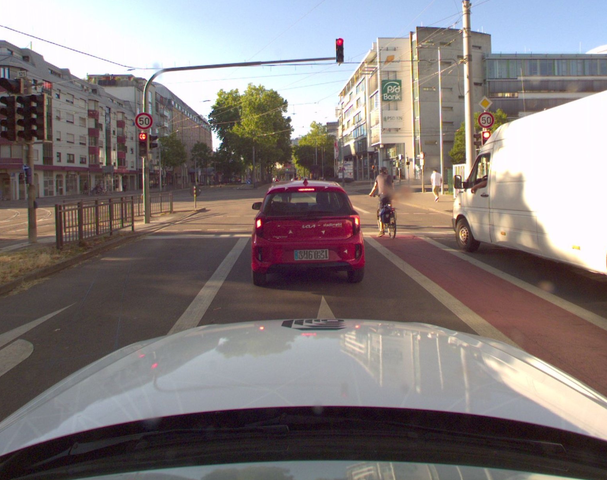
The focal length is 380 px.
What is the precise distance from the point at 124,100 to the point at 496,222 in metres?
83.3

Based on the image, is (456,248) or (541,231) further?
(456,248)

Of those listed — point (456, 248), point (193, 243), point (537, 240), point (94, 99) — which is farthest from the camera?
point (94, 99)

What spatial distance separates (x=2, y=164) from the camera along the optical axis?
132 feet

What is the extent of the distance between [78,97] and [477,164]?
61.2m

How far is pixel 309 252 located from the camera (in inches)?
206

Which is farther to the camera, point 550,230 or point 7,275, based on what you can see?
point 7,275

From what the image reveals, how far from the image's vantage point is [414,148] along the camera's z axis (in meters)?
61.8

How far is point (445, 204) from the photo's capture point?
1820cm

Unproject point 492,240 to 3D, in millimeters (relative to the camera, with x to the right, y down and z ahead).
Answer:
(3389, -27, 6868)

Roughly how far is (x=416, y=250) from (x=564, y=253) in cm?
312

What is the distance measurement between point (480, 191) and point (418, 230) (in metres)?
3.81

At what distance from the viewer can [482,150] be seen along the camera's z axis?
23.1ft

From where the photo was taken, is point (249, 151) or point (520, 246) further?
point (249, 151)

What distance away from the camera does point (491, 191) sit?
6.66 metres

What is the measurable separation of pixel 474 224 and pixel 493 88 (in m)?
65.1

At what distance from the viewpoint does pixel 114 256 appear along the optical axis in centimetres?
788

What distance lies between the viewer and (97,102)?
2267 inches

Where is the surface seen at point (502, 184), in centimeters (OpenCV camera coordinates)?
(336, -93, 630)

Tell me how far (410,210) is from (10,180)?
4428 centimetres

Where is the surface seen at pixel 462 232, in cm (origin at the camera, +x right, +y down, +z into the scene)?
(337, -18, 810)

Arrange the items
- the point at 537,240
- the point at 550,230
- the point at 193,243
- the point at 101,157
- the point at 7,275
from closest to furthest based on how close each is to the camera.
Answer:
the point at 550,230, the point at 537,240, the point at 7,275, the point at 193,243, the point at 101,157

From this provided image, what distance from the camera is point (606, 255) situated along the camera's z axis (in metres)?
4.44
